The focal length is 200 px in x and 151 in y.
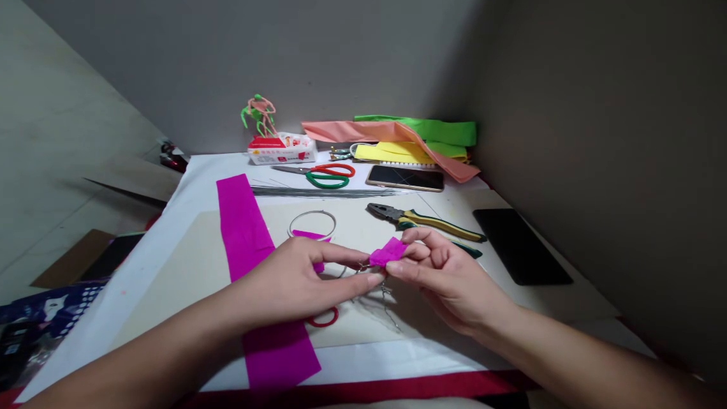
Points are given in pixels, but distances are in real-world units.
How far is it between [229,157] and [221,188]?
0.598 ft

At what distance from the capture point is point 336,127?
514 millimetres

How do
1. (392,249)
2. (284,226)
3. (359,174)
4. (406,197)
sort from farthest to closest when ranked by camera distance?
(359,174)
(406,197)
(284,226)
(392,249)

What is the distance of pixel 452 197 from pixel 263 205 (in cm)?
38.2

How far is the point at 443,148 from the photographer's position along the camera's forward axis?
1.657 feet

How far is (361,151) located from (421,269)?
0.432 metres

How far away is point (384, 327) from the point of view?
0.240 meters

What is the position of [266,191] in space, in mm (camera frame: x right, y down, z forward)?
(-215, -38, 434)

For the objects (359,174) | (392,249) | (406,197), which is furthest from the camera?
(359,174)

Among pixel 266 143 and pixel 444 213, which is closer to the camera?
pixel 444 213

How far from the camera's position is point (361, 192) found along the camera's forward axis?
0.430 metres

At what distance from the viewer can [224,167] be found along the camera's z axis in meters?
0.522

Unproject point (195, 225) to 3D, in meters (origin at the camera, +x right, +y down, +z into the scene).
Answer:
(-0.310, 0.053, 0.356)

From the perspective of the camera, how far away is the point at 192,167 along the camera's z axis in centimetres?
53.9

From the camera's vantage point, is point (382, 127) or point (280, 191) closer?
point (280, 191)

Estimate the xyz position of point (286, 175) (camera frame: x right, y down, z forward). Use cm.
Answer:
(-18.8, -9.4, 47.9)

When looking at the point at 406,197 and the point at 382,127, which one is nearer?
the point at 406,197

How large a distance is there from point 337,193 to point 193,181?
38.6 centimetres

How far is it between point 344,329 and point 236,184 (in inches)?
17.28

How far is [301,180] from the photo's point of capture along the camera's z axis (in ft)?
1.522

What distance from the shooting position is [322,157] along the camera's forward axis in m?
0.553

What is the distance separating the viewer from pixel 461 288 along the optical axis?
16.2cm

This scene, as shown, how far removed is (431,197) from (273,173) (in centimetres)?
38.1
